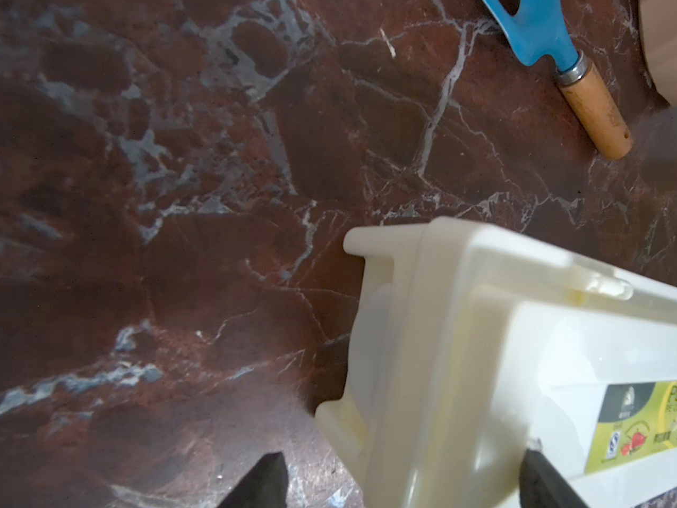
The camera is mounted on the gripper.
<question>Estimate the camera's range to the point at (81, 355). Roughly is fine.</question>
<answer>~13 centimetres</answer>
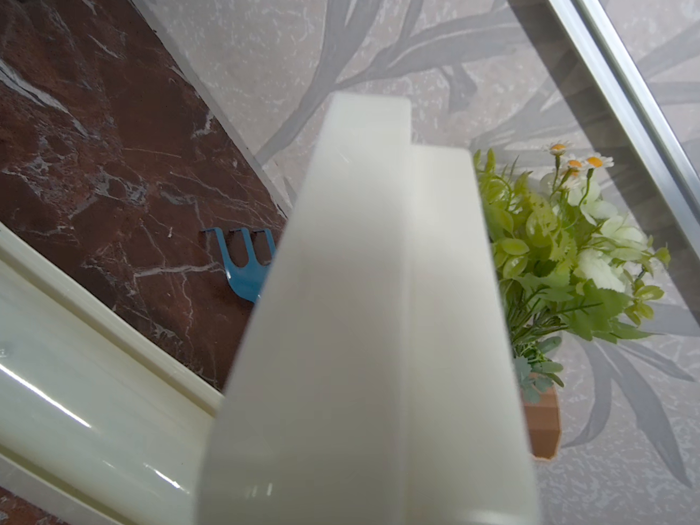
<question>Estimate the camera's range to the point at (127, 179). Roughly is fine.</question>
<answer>~37 centimetres</answer>
